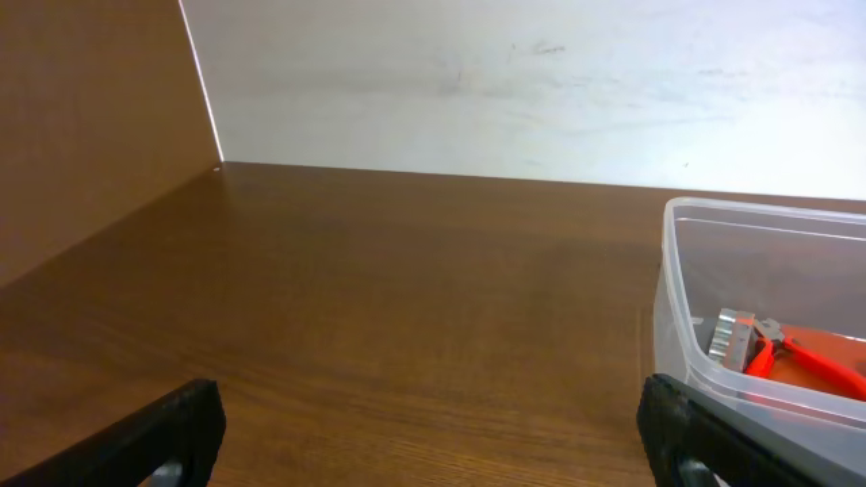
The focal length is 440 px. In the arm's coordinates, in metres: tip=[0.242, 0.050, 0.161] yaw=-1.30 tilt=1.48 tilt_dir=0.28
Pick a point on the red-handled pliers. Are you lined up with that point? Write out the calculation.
Red-handled pliers: pixel (831, 371)
Spot straight below the gripper: below the picture
Error right in the picture ≈ 0.254 m
Error up in the picture ≈ 0.137 m
Picture right, in the arm's axes = (cos(yaw), sin(yaw)) = (cos(-1.30), sin(-1.30)) = (0.267, -0.964)
Picture up, in the arm's axes = (-sin(yaw), cos(yaw)) = (0.964, 0.267)
Move = error right × picture right + error up × picture up = 0.254 × (0.267, -0.964) + 0.137 × (0.964, 0.267) = (0.200, -0.208) m
New position = tip + move = (0.242, 0.050) + (0.200, -0.208) = (0.442, -0.158) m
Length of the move = √(0.200² + (-0.208)²) = 0.289 m
Lined up (within 0.02 m)? 0.289 ≥ 0.02, so no
